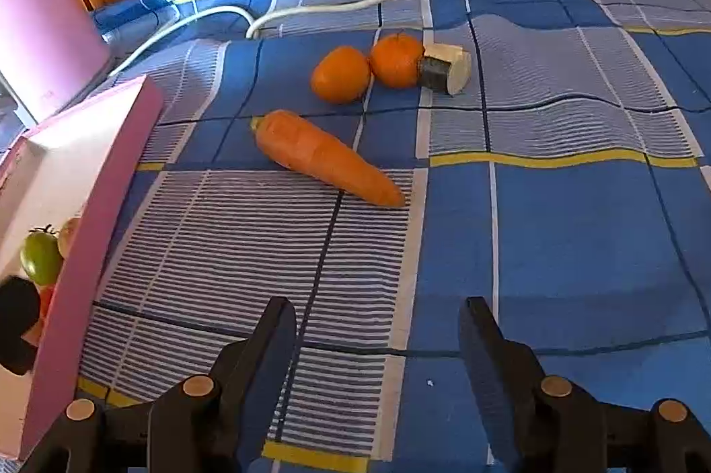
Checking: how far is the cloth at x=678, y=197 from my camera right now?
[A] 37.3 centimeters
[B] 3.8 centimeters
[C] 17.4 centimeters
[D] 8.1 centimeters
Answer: C
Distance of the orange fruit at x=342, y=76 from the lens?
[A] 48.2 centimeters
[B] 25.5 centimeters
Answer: B
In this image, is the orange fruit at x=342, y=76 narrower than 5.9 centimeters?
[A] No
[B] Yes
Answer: B
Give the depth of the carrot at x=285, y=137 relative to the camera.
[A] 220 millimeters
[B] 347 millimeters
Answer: A
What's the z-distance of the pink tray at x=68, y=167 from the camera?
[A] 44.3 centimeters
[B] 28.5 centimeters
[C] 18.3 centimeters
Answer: B
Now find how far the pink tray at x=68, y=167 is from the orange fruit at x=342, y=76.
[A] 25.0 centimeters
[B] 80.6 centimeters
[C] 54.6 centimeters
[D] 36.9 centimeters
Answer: A
